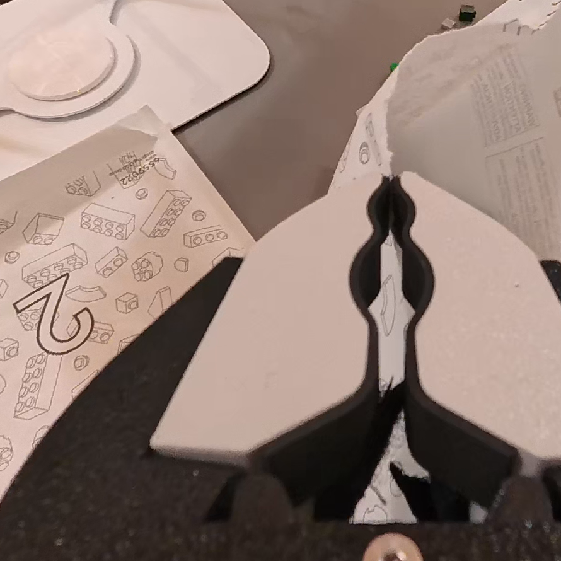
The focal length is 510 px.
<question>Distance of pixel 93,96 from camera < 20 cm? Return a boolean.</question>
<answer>False</answer>
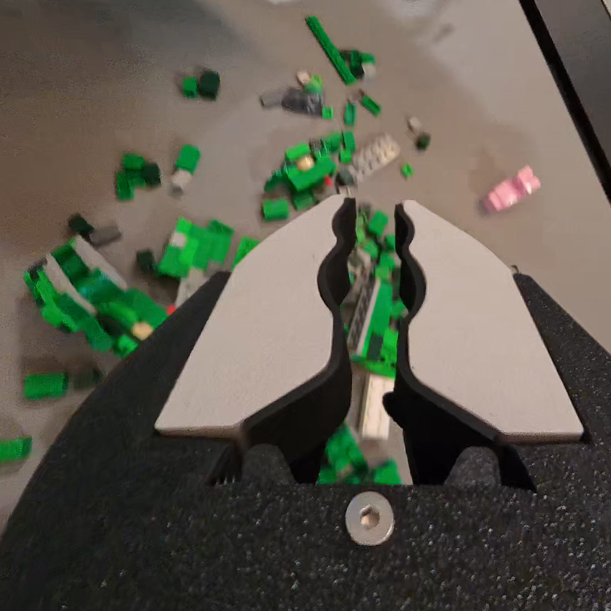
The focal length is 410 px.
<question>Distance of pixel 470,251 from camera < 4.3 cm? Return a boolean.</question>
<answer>False</answer>
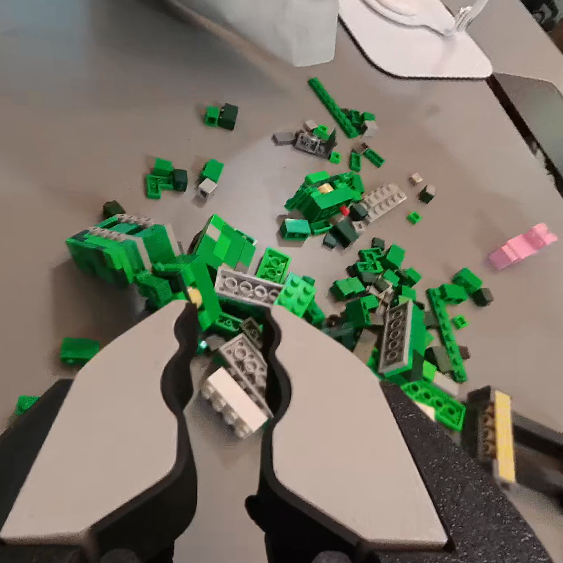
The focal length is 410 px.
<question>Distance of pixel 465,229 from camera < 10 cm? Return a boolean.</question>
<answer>False</answer>
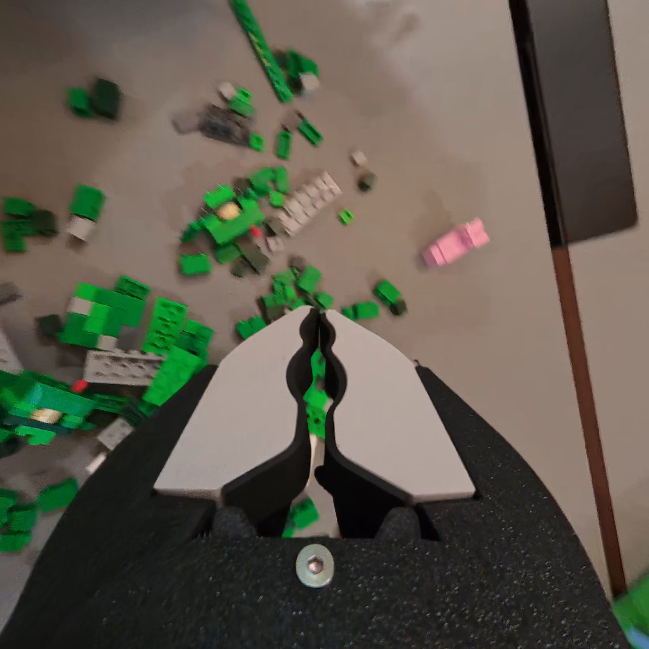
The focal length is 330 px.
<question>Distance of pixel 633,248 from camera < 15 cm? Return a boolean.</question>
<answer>False</answer>
